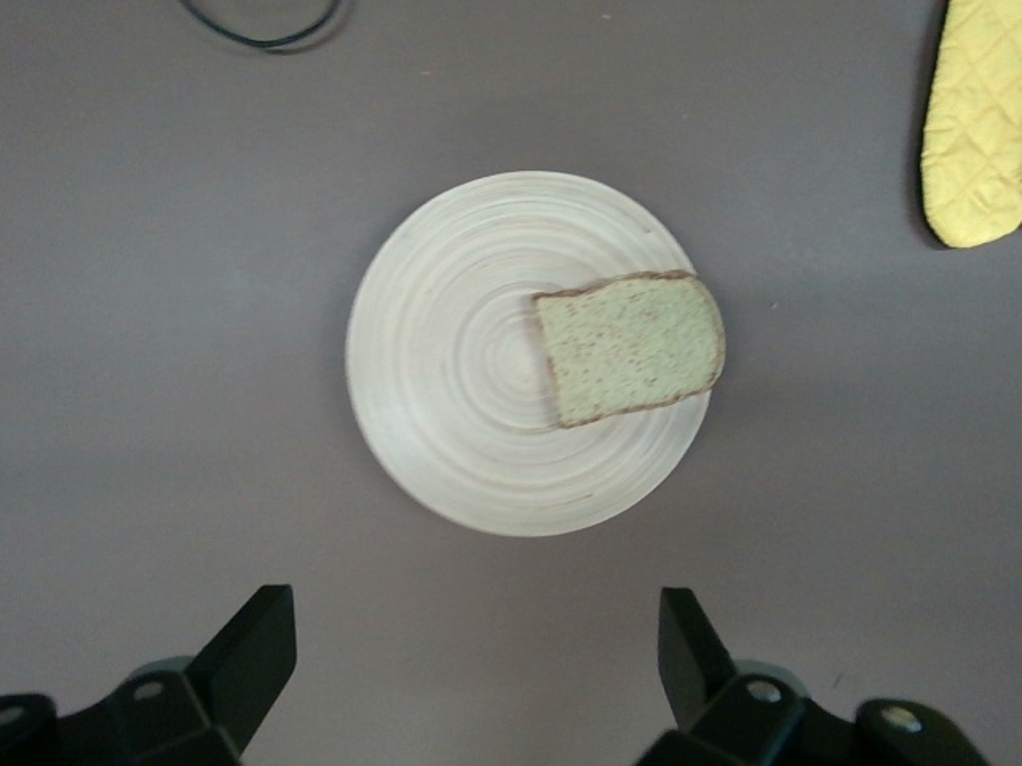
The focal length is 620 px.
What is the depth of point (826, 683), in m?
0.60
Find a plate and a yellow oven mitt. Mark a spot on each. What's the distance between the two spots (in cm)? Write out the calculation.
Plate: at (449, 379), depth ≈ 53.7 cm
Yellow oven mitt: at (974, 115), depth ≈ 51.1 cm
Offset in the image plane ≈ 49.1 cm
Depth offset = 53.7 - 51.1 = 2.6 cm
Total distance = √(offset in the image plane² + depth offset²) = √(49.1² + 2.6²) = 49.2 cm
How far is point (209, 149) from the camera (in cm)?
51.1
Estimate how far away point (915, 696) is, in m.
0.61
